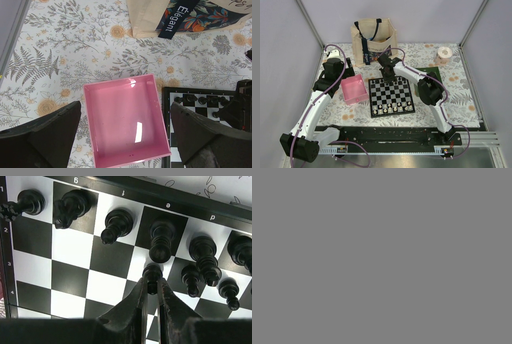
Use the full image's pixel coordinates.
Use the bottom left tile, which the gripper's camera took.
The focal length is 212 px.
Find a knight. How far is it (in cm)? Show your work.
Pixel: (71, 207)
Opposite edges: (61, 198), (77, 217)
Size in the image = √((77 − 61)² + (217 − 198)²) = 25 px
True size ≈ 1.6 cm
Distance from the camera = focal length × true size / size in the image = 212 × 1.6 / 25 = 13.6 cm
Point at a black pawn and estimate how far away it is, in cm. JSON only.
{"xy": [152, 271], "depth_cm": 15.6}
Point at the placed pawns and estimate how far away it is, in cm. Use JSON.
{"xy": [228, 290], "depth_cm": 16.3}
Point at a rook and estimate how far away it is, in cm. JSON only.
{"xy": [23, 202], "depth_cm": 13.5}
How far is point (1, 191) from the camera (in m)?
0.146
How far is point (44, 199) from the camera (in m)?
0.146
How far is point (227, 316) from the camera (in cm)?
18.4
